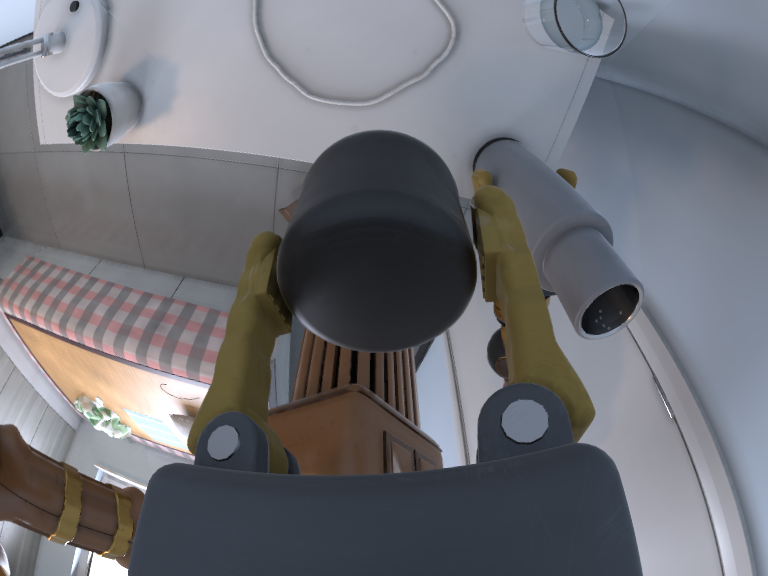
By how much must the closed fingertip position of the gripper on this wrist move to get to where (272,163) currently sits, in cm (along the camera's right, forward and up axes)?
(-44.6, 106.3, 47.9)

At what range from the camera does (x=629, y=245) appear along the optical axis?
1.841 feet

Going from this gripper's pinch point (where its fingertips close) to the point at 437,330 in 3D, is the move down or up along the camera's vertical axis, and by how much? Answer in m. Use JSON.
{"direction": "down", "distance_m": 0.036}

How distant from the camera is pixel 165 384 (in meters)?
1.293

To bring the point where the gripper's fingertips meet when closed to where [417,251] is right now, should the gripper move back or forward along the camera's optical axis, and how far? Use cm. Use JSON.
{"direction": "back", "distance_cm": 4.1}

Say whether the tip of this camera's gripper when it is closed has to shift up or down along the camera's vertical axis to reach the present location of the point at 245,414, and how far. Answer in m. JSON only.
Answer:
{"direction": "down", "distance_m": 0.051}

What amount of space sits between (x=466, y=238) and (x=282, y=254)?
2.24 inches

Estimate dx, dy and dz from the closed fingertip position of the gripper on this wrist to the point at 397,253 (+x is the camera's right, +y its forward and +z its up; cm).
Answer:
(0.6, -4.0, -1.1)

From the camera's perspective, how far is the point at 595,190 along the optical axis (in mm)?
685

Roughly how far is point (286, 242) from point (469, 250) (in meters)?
0.056

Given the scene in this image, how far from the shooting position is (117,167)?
3.706 ft

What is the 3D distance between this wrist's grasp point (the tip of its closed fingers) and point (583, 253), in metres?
0.139

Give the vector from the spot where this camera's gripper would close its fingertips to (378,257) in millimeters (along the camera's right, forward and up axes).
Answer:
(1, -39, -12)

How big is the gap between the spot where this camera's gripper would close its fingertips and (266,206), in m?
1.336

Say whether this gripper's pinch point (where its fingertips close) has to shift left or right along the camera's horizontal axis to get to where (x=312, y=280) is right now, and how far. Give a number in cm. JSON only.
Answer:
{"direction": "left", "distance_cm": 2.0}

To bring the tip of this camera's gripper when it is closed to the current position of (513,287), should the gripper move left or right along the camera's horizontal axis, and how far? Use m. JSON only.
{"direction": "right", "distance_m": 0.037}

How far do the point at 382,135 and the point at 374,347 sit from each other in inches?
3.35

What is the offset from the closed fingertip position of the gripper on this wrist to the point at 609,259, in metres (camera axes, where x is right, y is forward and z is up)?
(0.142, 0.035, -0.003)

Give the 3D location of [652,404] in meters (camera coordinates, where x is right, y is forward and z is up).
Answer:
(0.493, 0.431, -0.214)

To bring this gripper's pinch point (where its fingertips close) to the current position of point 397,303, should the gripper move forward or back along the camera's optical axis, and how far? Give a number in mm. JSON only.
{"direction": "back", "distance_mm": 27}
